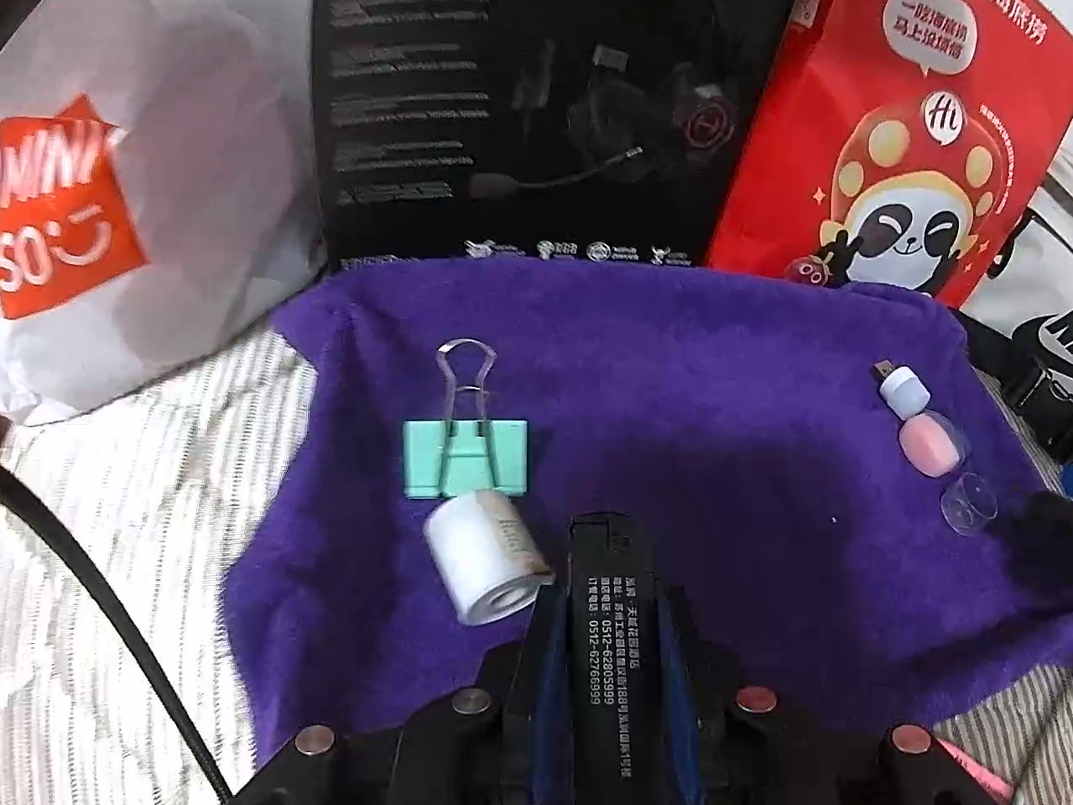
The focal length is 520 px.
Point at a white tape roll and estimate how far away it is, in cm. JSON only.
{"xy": [490, 563], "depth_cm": 13.7}
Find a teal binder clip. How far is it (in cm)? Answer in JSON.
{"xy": [452, 457], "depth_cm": 16.9}
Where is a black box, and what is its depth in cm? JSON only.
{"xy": [541, 70], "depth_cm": 16.9}
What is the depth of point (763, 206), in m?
0.238
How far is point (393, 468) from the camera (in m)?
0.172
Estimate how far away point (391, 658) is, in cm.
13.5
